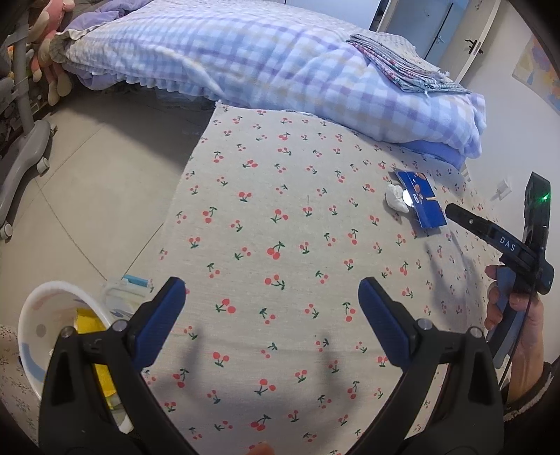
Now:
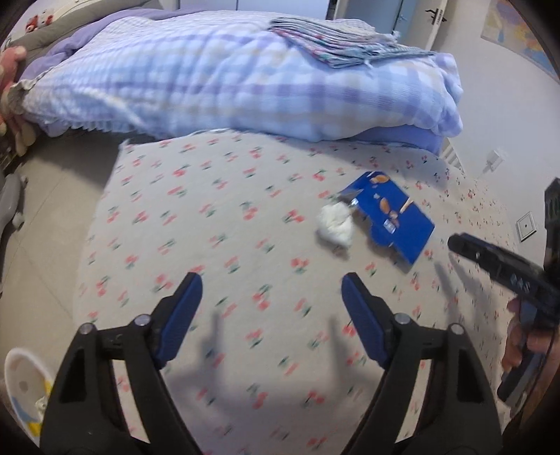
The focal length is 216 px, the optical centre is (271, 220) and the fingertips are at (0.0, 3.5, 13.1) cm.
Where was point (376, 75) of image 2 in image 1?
[430, 103]
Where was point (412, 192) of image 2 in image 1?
[438, 192]
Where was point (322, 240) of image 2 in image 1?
[388, 207]
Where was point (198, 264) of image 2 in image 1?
[308, 205]
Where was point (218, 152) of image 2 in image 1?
[311, 130]
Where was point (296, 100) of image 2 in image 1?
[374, 107]
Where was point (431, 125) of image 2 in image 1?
[459, 146]
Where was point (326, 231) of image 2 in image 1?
[392, 200]
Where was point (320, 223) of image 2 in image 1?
[387, 195]
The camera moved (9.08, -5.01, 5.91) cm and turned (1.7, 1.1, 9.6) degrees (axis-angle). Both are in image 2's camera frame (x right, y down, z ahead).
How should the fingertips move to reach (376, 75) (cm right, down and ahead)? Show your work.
In image 1: (430, 103)
Lens distortion: too large to triangulate
Estimated depth ≈ 17.7 cm
Right of the camera ≈ 11.6 cm
Down from the camera ≈ -15.9 cm
Offset = (right, down, depth) - fingertips = (11.6, -15.9, 17.7) - (0.0, 3.5, 13.1) = (11.6, -19.4, 4.6) cm
Between the fingers? no
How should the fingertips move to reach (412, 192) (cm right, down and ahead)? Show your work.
In image 1: (438, 192)
Lens distortion: too large to triangulate
Estimated depth ≈ 23.7 cm
Right of the camera ≈ 18.3 cm
Down from the camera ≈ -3.6 cm
Offset = (right, down, depth) - fingertips = (18.3, -3.6, 23.7) - (0.0, 3.5, 13.1) = (18.3, -7.1, 10.6) cm
Between the fingers? no
